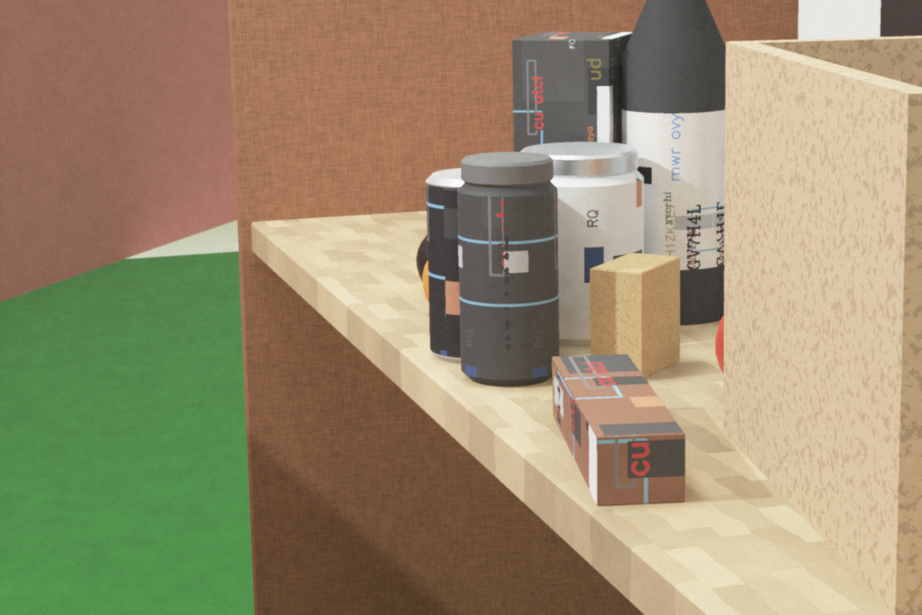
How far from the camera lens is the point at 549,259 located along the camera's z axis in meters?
1.240

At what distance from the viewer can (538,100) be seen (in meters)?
1.419

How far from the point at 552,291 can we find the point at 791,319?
0.925ft

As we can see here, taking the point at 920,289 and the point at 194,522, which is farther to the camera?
the point at 194,522

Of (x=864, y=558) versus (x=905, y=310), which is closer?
(x=905, y=310)

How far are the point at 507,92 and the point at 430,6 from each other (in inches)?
4.51

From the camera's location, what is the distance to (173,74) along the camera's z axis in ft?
19.551

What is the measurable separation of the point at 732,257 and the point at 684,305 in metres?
0.315

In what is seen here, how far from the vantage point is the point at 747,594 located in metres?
0.874

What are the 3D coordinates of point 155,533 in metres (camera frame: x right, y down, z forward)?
(-0.494, 0.367, 3.248)

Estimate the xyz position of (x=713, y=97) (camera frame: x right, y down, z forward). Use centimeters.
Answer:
(17.5, -14.6, 139.1)

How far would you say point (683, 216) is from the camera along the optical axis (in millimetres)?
1400

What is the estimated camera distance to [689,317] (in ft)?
4.643

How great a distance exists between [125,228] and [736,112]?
480.0 centimetres

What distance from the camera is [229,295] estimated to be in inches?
204.18

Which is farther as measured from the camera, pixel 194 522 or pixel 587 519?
pixel 194 522

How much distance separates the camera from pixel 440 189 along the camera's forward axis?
129.3cm
